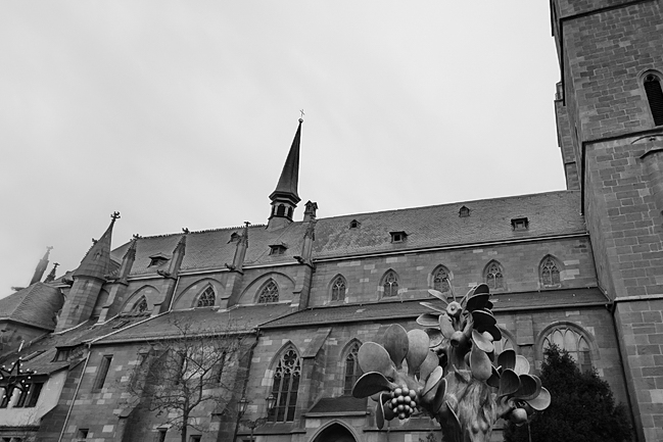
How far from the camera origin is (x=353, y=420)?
63.6 feet

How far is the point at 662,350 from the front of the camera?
1206cm

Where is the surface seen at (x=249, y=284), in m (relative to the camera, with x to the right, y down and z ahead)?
(-4.47, 3.84, 30.39)

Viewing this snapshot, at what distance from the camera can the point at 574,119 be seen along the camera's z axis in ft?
68.1

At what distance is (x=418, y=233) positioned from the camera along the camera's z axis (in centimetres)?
2737

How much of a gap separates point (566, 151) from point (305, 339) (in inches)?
742

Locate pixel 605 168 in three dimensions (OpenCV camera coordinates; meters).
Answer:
(9.95, -1.88, 15.25)

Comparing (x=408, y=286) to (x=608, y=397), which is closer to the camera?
(x=608, y=397)

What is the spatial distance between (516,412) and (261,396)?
20488mm

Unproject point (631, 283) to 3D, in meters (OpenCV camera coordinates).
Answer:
(9.62, 2.05, 13.31)

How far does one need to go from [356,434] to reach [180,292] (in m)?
17.3

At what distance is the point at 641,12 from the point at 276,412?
2393 centimetres

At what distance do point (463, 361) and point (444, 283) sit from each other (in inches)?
814

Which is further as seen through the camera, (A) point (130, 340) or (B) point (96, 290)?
(B) point (96, 290)

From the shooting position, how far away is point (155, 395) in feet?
78.2

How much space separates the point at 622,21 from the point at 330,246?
20128mm

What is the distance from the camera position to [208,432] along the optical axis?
74.6 ft

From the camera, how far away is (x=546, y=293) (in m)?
20.5

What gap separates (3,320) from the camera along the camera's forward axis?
3485 cm

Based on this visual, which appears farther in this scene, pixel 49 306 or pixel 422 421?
pixel 49 306

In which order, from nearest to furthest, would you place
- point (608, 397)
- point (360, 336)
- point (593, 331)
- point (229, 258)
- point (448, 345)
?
point (448, 345), point (608, 397), point (593, 331), point (360, 336), point (229, 258)

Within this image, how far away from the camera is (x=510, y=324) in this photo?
1851 cm

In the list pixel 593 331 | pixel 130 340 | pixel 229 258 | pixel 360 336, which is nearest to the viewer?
pixel 593 331
